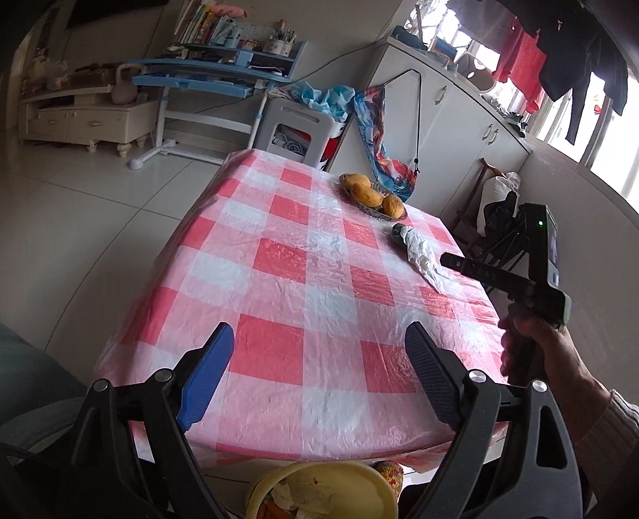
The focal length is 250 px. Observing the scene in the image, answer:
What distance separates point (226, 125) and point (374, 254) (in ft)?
3.84

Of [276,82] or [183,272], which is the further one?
[276,82]

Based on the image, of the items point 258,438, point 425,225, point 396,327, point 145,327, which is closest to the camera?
point 258,438

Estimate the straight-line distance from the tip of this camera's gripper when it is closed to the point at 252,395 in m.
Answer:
0.07

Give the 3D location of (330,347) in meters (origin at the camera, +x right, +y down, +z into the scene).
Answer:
(0.011, 0.076, 0.203)

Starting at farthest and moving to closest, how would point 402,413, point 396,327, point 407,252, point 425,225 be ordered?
1. point 425,225
2. point 407,252
3. point 396,327
4. point 402,413

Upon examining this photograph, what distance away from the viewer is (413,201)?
1.38 m

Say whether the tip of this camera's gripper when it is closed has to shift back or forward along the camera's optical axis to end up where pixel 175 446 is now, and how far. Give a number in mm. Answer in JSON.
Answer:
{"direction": "back", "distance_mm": 89}

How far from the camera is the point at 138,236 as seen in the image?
2.285 ft

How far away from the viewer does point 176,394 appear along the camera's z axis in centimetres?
6.5

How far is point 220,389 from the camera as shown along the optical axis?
0.14 metres

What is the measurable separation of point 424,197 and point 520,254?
2.201 feet

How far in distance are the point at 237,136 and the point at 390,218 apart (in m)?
1.25

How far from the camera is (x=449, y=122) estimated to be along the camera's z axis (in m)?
1.04

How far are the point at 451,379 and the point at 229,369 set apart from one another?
0.14 metres

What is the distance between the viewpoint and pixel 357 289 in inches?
10.76

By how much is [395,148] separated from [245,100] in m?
0.87

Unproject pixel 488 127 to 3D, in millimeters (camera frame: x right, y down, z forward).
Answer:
(1003, -773, 1027)

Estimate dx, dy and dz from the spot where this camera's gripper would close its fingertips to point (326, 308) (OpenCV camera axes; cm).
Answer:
(0.9, 1.2, 10.4)

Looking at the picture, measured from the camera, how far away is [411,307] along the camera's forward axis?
11.25 inches

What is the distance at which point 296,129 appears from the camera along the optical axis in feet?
3.49

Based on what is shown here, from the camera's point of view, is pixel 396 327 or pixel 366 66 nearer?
pixel 396 327

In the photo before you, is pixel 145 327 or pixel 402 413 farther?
pixel 402 413

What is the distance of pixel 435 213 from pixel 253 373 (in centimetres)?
155.3

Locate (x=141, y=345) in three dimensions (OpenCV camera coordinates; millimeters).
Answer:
(-125, 60, 133)

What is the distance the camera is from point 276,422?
13.7 cm

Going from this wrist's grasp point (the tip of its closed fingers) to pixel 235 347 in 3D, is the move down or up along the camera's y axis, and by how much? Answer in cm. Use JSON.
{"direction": "down", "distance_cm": 3.1}
